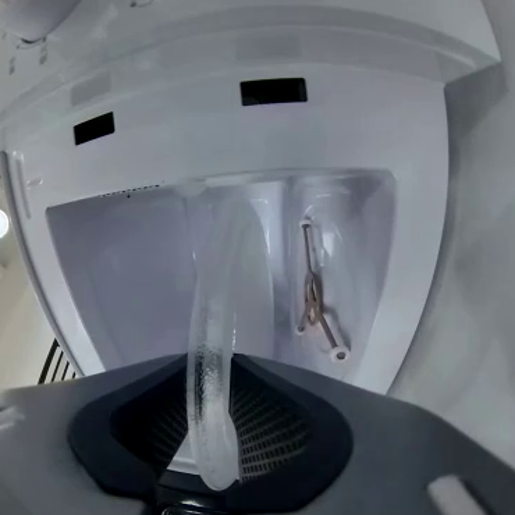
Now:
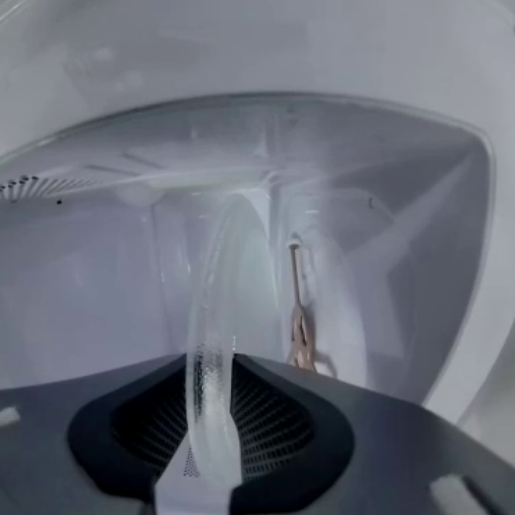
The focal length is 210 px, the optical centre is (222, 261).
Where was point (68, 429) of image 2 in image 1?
on the gripper
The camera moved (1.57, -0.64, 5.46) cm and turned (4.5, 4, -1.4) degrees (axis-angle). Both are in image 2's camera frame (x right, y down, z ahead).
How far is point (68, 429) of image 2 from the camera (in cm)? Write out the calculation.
Same point in image 1: it moves with the camera, so can't triangulate
Depth by eye ≈ 4.0 cm
